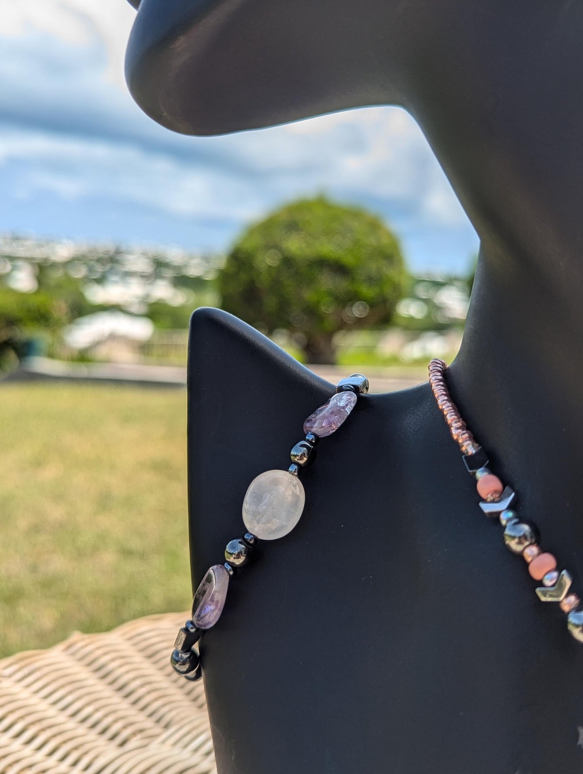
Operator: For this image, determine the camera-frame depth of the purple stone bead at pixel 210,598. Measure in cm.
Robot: 27.7
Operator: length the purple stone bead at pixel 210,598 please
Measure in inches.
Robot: 0.6
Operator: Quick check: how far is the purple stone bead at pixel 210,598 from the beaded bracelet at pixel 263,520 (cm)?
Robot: 2.4
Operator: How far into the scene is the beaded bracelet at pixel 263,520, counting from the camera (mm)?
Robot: 272
